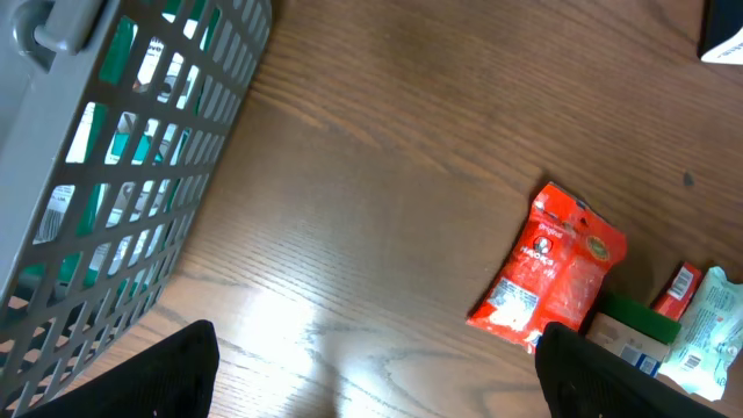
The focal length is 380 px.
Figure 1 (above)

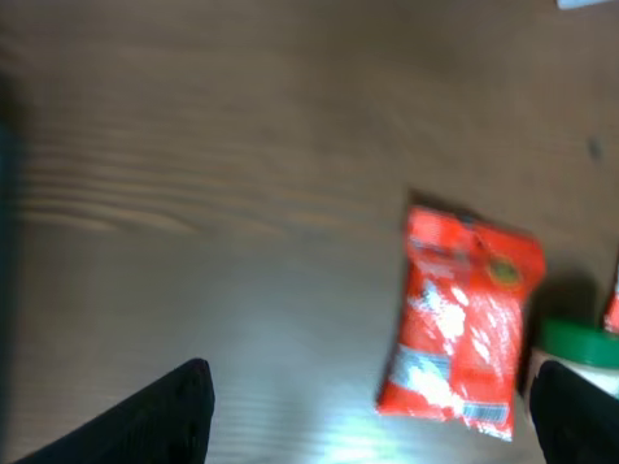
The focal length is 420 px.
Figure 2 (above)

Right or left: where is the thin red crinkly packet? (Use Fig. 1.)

right

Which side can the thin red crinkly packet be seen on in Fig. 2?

right

